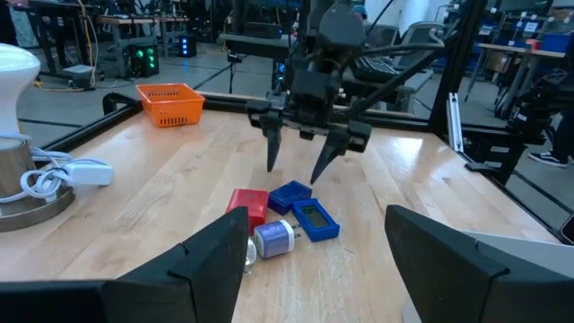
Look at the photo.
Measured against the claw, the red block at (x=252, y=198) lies left.
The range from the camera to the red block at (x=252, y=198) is 355 mm.
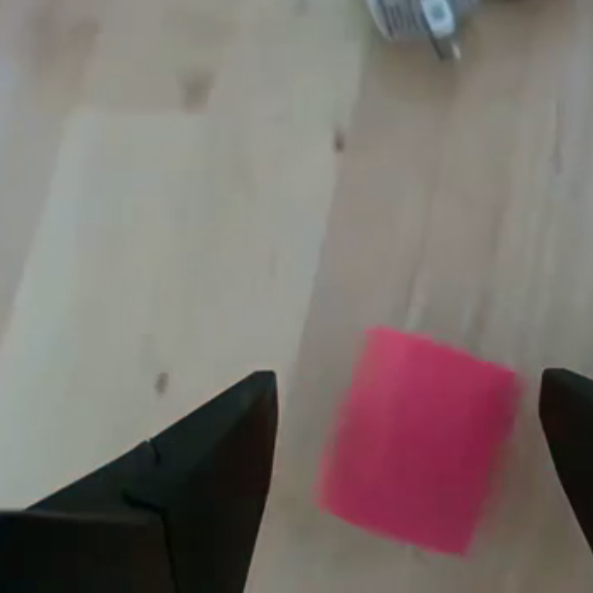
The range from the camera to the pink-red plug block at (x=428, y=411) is 124 mm.
